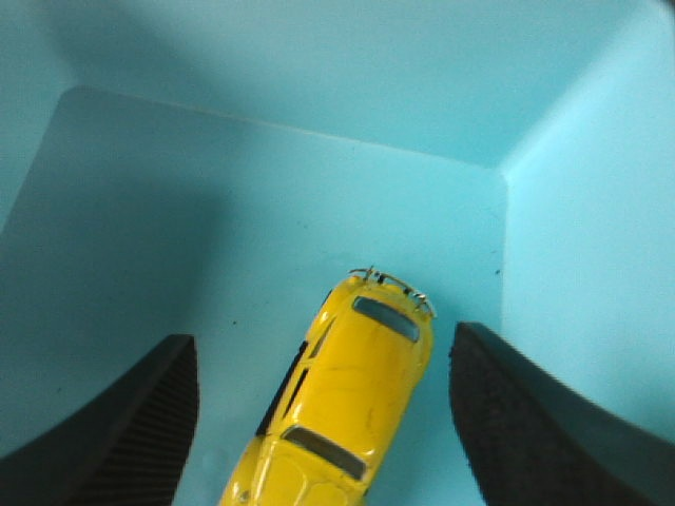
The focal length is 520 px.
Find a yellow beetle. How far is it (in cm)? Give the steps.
Position in the image: (353, 391)
Endpoints: (286, 380), (393, 436)
Size in pixels = √((393 − 286)² + (436 − 380)²) = 121 px
Physical size ≈ 4.3 cm
Depth = focal length × physical size ÷ size in pixels = 520 × 4.3 ÷ 121 = 18.5 cm
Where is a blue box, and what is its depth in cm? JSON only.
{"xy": [244, 190], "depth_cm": 23.8}
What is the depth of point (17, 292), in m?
0.212
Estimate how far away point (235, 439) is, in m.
0.203
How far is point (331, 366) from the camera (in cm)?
18.8
